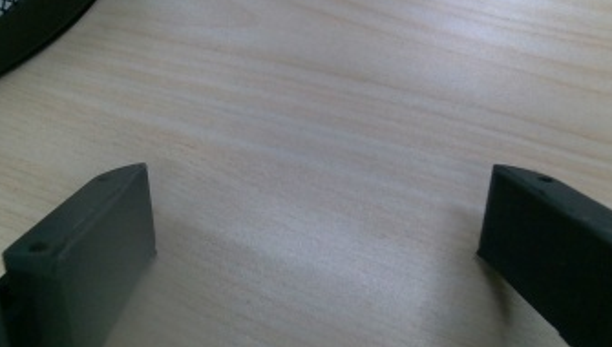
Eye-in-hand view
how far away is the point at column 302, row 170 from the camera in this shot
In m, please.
0.146 metres
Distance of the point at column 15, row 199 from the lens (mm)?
139 millimetres
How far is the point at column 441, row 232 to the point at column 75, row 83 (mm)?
157 millimetres
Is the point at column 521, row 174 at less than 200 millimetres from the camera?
yes
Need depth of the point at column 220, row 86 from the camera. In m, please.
0.162 metres
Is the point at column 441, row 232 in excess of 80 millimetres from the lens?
yes
